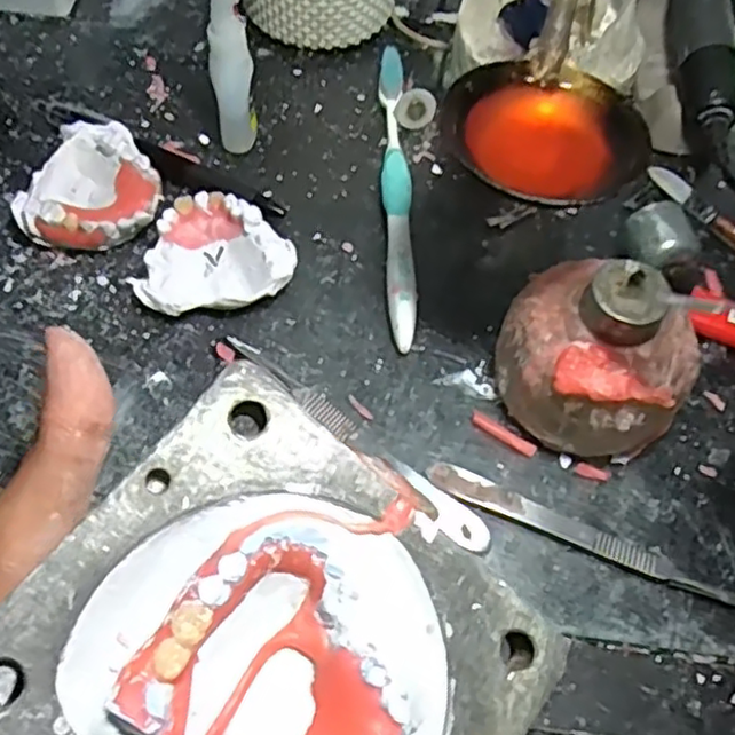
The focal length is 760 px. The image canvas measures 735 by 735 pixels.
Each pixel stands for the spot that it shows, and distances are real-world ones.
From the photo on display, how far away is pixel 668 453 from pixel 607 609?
7.4 cm

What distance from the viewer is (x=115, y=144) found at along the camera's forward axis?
0.35 m

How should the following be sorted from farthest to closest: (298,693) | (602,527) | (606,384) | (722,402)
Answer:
1. (722,402)
2. (602,527)
3. (606,384)
4. (298,693)

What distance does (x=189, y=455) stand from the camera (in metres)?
0.21

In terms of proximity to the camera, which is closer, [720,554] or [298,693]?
[298,693]

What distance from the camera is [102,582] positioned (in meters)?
0.19

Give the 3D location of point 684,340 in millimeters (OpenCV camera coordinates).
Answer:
(121, -10, 288)

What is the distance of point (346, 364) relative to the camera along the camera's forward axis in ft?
1.08

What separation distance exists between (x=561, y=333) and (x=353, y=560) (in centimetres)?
12.7

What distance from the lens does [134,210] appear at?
341mm

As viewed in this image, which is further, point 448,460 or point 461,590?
point 448,460

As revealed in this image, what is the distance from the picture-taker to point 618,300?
26.8 cm

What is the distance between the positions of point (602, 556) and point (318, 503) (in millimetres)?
137

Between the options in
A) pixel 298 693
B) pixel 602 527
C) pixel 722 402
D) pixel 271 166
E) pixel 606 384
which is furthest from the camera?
pixel 271 166

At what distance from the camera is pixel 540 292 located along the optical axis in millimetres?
299

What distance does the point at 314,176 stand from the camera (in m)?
0.38

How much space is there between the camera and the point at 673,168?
40.0cm

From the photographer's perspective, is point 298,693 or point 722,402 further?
point 722,402

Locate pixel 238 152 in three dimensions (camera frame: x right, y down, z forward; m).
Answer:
(-0.066, -0.110, 0.388)

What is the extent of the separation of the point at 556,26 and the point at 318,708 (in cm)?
24.0

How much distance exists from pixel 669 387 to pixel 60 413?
8.28 inches

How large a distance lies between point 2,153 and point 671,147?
1.125 ft

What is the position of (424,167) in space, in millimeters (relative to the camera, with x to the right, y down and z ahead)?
(29, -103, 390)
